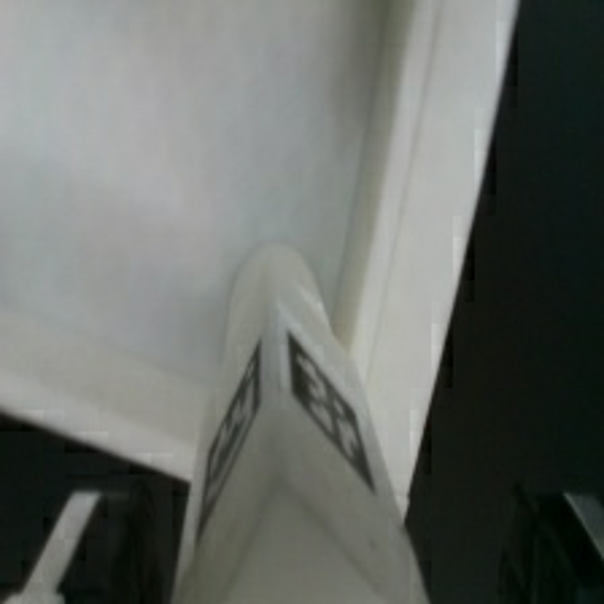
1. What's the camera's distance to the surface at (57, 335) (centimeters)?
From where the picture was taken, the surface at (57, 335) is about 13.7cm away.
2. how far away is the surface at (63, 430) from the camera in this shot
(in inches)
The range from the camera to the surface at (63, 430) is 4.7in.
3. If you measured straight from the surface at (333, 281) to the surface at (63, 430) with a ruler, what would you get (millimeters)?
The actual distance between the surface at (333, 281) and the surface at (63, 430) is close to 86mm.
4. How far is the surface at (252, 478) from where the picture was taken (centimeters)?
The surface at (252, 478) sits 6.7cm from the camera.
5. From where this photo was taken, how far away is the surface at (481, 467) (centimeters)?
In camera coordinates, the surface at (481, 467) has a depth of 17.1cm.
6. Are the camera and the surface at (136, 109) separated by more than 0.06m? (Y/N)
Y
